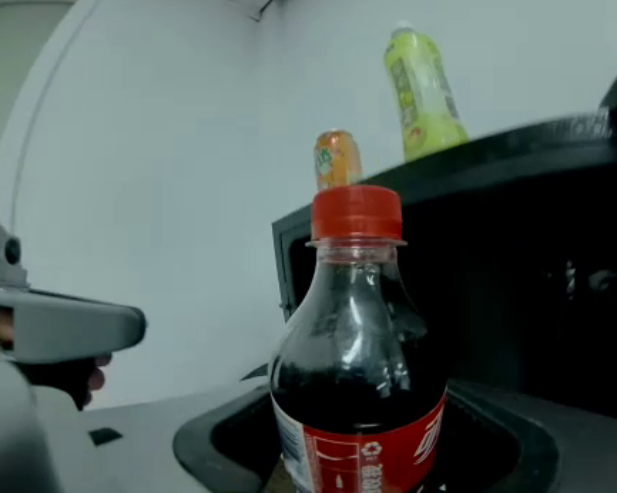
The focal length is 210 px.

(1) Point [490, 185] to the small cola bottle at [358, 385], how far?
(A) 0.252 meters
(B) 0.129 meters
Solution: (B) 0.129 meters
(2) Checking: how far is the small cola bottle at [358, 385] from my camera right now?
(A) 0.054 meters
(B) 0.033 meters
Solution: (A) 0.054 meters
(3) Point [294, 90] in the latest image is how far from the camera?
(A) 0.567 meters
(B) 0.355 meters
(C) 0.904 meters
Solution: (C) 0.904 meters
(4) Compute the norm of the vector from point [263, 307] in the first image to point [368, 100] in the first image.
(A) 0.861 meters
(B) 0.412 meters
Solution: (A) 0.861 meters
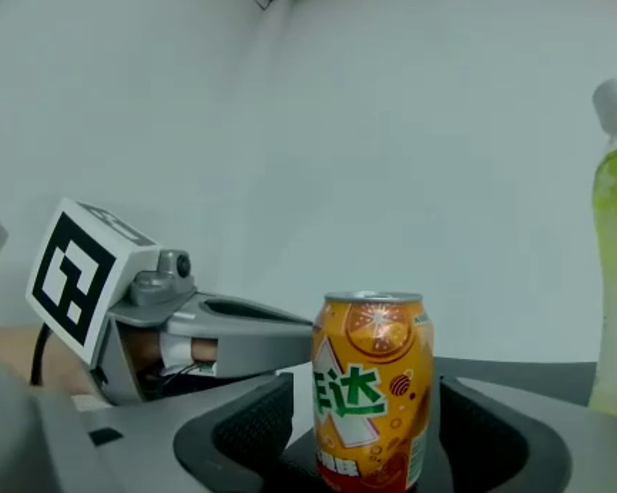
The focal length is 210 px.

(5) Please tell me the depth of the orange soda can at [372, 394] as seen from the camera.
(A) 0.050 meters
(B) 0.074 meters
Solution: (B) 0.074 meters
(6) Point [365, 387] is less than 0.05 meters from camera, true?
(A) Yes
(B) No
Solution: (B) No
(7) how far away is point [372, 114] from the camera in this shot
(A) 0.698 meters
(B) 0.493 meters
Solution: (B) 0.493 meters
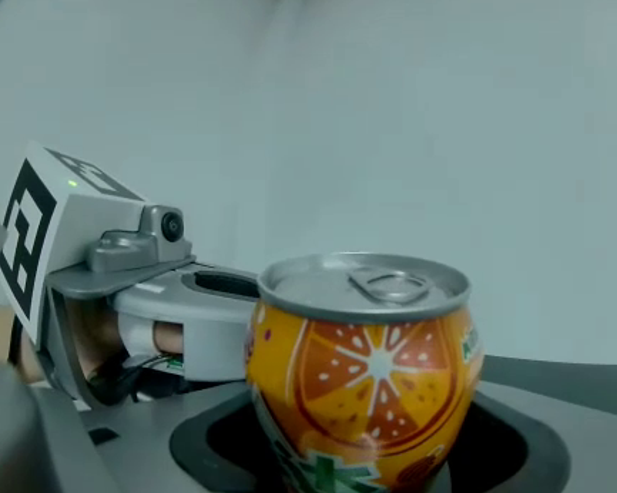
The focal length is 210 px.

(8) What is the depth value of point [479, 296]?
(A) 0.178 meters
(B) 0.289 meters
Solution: (B) 0.289 meters
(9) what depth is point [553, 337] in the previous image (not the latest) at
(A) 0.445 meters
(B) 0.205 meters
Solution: (B) 0.205 meters
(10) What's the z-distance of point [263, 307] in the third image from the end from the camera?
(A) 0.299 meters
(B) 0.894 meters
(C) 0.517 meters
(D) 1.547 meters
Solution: (B) 0.894 meters
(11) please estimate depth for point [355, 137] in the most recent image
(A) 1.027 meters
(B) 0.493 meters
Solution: (B) 0.493 meters
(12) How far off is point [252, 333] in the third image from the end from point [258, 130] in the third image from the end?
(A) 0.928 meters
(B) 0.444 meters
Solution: (A) 0.928 meters
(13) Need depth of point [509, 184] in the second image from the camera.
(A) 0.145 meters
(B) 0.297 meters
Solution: (B) 0.297 meters
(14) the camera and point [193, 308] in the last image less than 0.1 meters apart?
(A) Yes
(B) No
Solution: (A) Yes
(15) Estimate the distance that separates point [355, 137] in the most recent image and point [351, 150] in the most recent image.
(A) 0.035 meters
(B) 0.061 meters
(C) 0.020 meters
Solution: (A) 0.035 meters
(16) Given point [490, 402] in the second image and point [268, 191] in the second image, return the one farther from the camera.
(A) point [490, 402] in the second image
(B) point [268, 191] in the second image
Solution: (B) point [268, 191] in the second image
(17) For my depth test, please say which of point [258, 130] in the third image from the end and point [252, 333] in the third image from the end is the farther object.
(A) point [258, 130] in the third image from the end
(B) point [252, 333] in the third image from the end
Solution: (A) point [258, 130] in the third image from the end
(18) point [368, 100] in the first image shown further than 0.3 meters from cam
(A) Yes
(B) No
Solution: (A) Yes
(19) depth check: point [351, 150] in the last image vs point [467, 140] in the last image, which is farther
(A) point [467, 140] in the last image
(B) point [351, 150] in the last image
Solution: (B) point [351, 150] in the last image
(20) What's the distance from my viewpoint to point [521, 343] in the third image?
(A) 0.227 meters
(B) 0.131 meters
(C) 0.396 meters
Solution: (A) 0.227 meters
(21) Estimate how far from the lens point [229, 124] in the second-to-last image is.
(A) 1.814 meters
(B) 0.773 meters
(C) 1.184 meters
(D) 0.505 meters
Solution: (B) 0.773 meters
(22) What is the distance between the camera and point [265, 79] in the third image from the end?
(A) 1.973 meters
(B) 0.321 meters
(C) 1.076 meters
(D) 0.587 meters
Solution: (C) 1.076 meters
